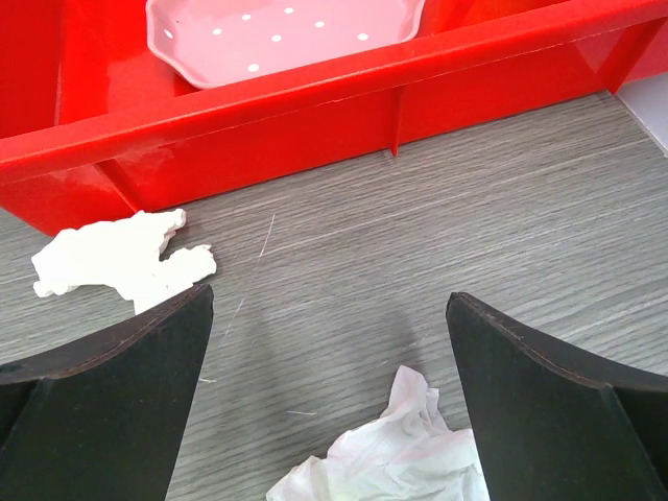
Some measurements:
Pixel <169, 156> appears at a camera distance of 18.8 centimetres.
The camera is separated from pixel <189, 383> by 12.8 centimetres.
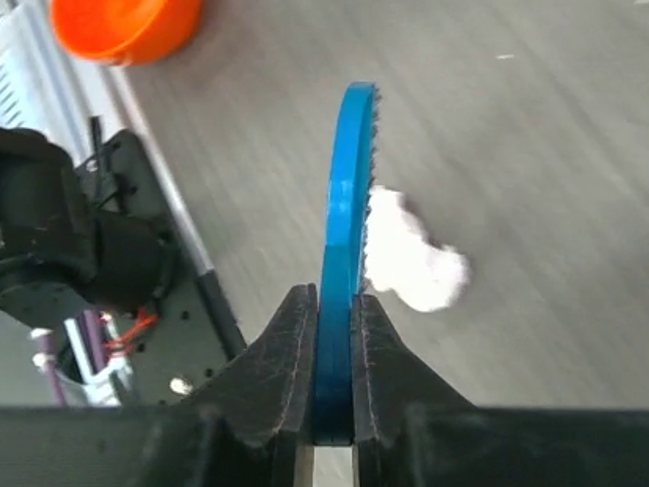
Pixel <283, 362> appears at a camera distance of 9.7 centimetres.
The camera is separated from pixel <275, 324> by 11.6 centimetres.
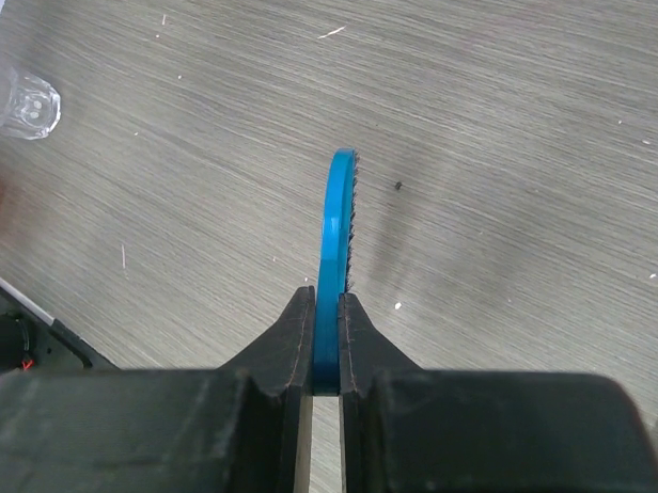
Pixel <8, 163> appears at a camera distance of 48.6 centimetres.
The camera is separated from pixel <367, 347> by 9.1 centimetres.
